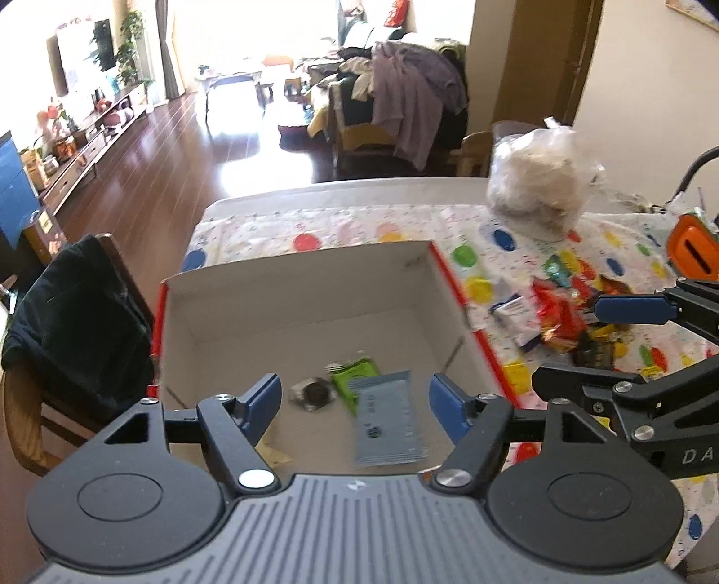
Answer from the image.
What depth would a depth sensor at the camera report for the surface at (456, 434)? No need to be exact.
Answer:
About 106 millimetres from the camera.
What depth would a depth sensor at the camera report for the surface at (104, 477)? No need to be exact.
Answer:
About 49 millimetres from the camera.
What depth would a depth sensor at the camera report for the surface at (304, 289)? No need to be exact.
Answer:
About 350 millimetres from the camera.
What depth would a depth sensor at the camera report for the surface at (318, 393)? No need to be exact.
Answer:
About 330 millimetres from the camera.
